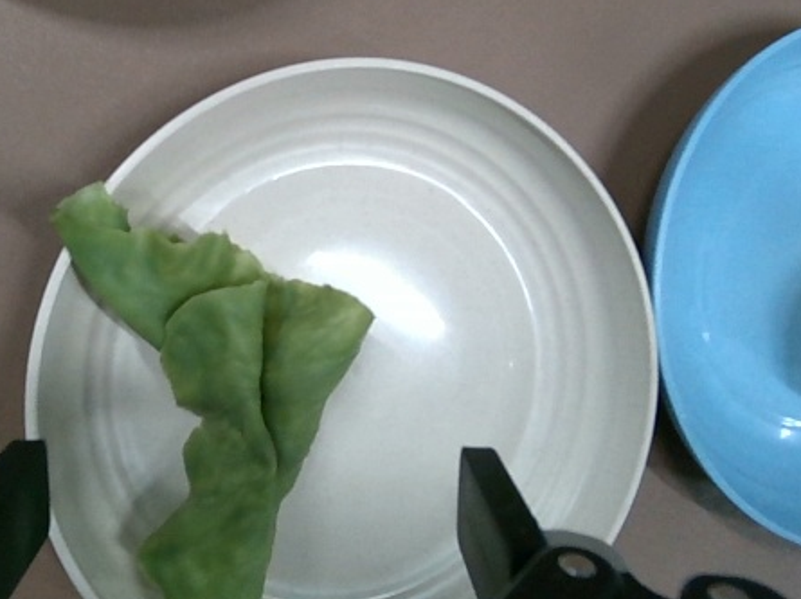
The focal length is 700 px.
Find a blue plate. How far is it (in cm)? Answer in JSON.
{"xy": [758, 222], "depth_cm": 26.3}
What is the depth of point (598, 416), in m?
0.233
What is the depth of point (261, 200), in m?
0.216
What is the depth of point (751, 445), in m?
0.256
